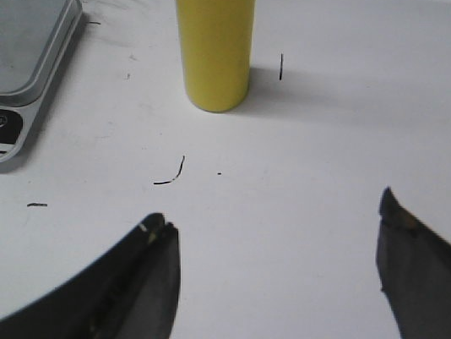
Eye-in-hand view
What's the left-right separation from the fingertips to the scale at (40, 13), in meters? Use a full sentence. Lining my fingers up with the scale at (40, 13) takes a sideways move of 0.225 meters left.
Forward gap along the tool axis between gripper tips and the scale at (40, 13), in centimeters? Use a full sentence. The approach depth from the fingertips to the scale at (40, 13) is about 31.7 centimeters.
